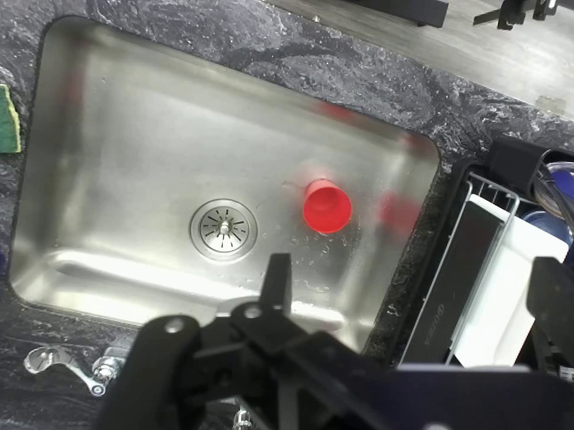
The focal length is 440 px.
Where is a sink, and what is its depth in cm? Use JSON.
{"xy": [159, 137], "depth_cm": 68.5}
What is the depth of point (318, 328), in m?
0.815
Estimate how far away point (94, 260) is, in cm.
74.0
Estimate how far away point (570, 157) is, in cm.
48.7
